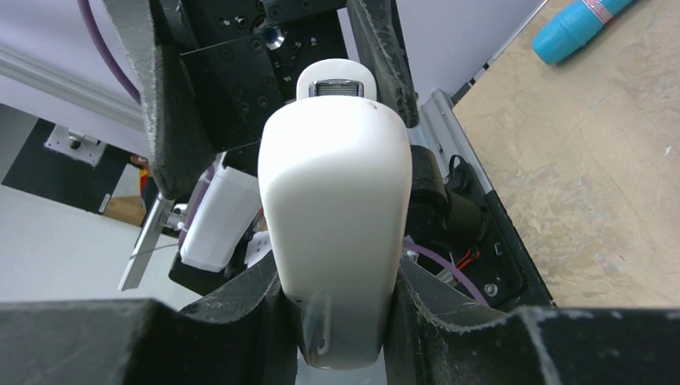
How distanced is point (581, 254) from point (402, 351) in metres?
0.309

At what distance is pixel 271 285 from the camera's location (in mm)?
86

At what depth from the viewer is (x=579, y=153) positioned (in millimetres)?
353

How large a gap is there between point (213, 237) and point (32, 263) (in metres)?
2.497

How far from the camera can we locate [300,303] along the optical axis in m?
0.087

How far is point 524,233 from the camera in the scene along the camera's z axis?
37.5 centimetres

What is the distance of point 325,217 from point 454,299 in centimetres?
3.6

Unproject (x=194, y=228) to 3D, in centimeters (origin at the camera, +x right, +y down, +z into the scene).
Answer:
(-15.5, 3.9, 38.7)

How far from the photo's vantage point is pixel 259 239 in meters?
0.460

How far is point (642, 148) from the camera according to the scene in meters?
0.303

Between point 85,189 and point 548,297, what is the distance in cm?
109.0

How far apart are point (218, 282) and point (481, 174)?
0.354 meters

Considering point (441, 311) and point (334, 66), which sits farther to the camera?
point (334, 66)

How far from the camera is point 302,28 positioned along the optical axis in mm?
181

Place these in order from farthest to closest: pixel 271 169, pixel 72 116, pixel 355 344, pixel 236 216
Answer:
pixel 72 116, pixel 236 216, pixel 355 344, pixel 271 169

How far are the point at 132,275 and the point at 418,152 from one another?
0.970 m

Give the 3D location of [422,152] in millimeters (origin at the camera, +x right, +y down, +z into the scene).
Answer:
(85, -42, 376)

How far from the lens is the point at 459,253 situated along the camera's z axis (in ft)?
1.376

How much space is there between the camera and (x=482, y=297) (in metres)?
0.380

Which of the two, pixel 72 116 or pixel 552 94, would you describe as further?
pixel 72 116

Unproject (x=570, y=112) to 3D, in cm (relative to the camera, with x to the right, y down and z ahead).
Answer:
(24.6, -8.5, 38.0)

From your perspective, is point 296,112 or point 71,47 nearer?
point 296,112

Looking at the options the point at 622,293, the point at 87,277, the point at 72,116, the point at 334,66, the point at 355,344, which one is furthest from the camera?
the point at 87,277
